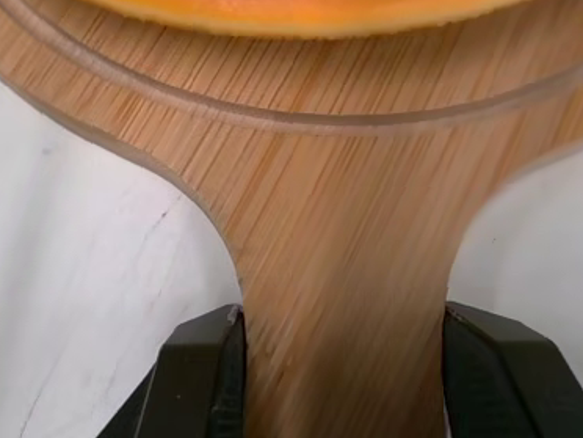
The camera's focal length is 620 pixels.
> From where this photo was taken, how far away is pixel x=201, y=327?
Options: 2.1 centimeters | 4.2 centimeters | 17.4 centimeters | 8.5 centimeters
8.5 centimeters
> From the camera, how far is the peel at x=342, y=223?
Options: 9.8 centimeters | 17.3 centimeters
9.8 centimeters
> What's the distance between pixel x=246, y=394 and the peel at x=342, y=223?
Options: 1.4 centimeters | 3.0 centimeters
3.0 centimeters
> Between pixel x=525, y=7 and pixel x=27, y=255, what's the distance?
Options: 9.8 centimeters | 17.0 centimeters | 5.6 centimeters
9.8 centimeters
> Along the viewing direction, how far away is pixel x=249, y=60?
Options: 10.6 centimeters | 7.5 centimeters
10.6 centimeters
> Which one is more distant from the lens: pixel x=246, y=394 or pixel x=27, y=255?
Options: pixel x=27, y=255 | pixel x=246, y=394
pixel x=27, y=255
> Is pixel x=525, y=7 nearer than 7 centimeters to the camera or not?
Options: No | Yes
No
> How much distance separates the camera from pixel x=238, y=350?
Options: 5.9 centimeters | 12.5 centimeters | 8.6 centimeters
8.6 centimeters
